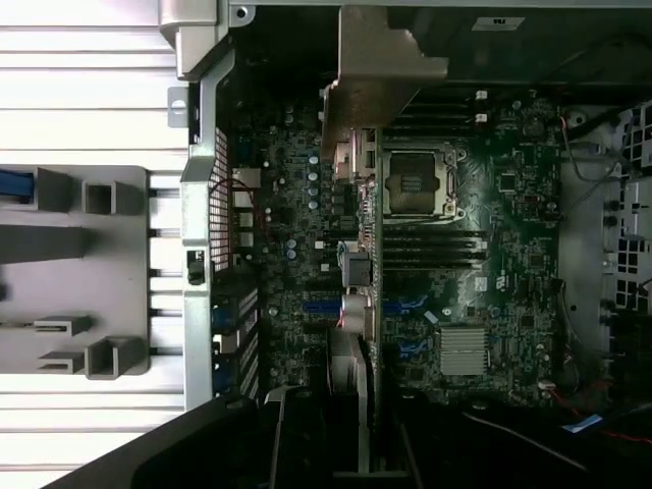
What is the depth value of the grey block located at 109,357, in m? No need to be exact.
0.38 meters
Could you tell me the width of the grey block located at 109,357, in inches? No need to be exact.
2 inches
